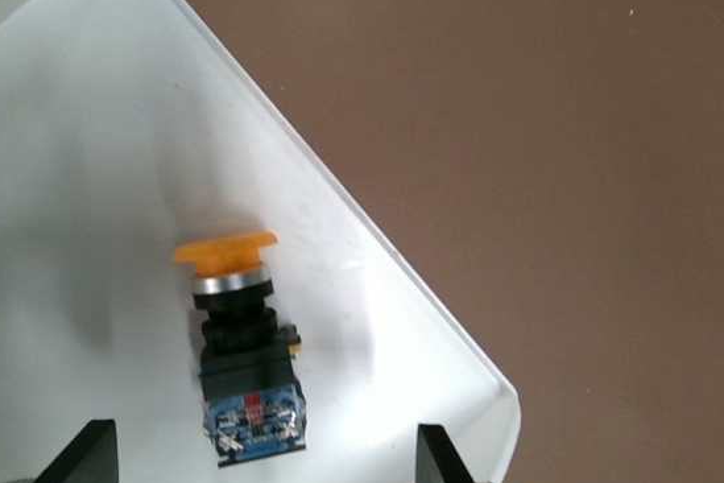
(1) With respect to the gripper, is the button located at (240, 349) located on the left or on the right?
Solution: left
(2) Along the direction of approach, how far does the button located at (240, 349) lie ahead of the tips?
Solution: 25 millimeters
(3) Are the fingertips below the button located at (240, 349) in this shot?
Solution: yes
